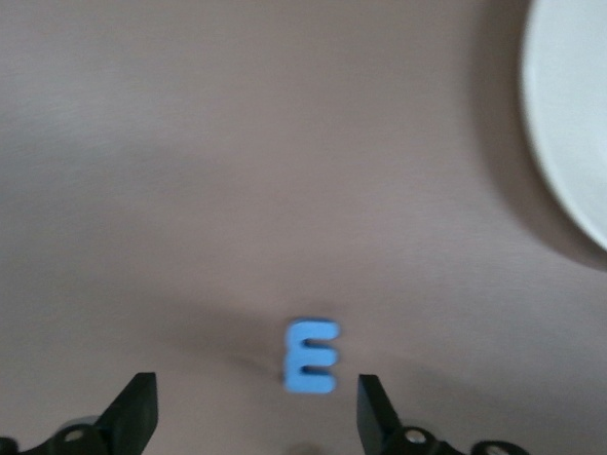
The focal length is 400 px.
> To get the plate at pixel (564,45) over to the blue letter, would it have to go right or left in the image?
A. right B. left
B
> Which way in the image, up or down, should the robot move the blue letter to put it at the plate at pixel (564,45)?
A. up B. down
A
